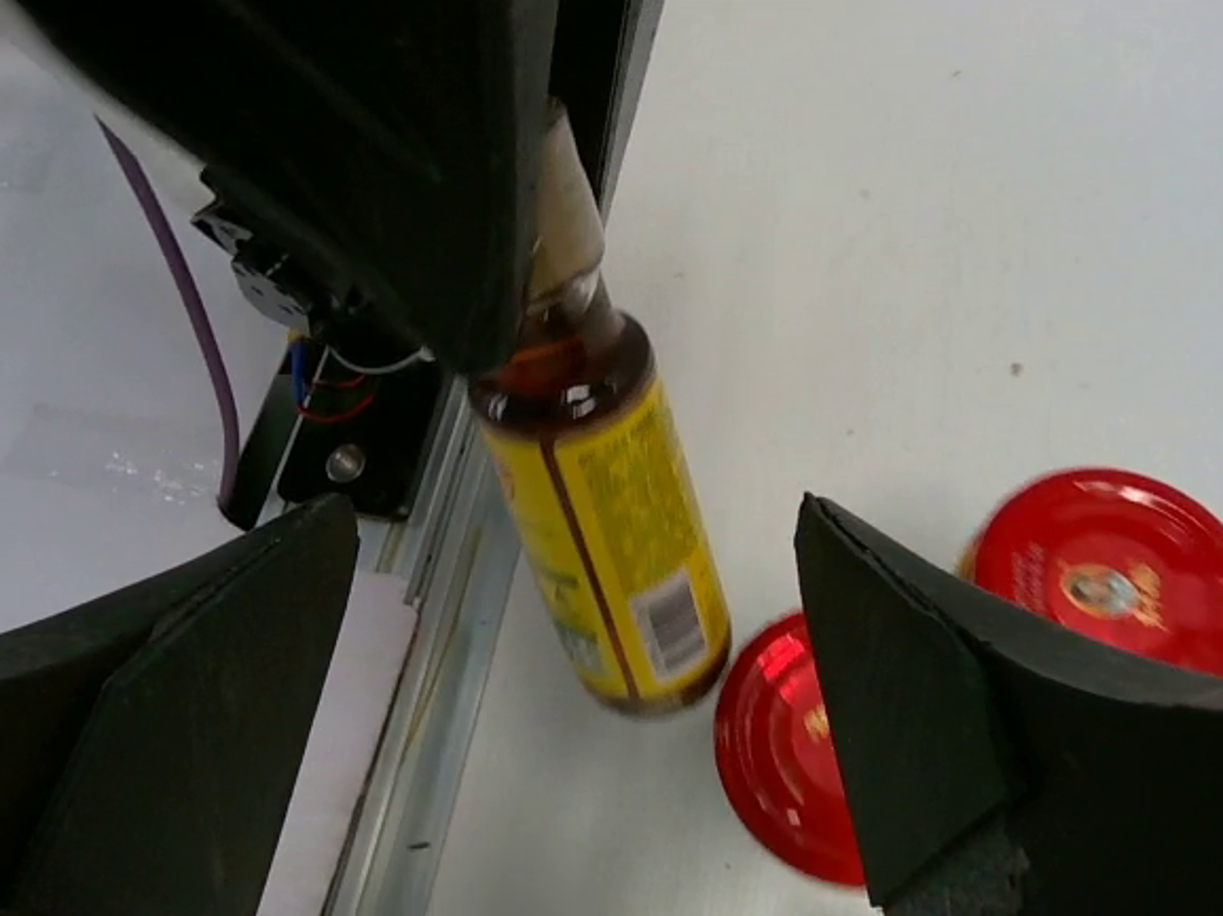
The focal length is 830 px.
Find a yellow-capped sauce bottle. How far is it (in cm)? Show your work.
Pixel: (574, 413)
Endpoints: (491, 451), (662, 390)
Span in pixels = sqrt((662 - 491)^2 + (451 - 390)^2) = 182 px
True span: about 3.5 cm
Distance = focal length * true span / span in pixels = 830 * 3.5 / 182 = 16.0 cm
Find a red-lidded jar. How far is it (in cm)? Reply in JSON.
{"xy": [1105, 551], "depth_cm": 20.3}
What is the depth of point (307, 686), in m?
0.126
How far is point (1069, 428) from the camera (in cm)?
35.3
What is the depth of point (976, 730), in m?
0.076
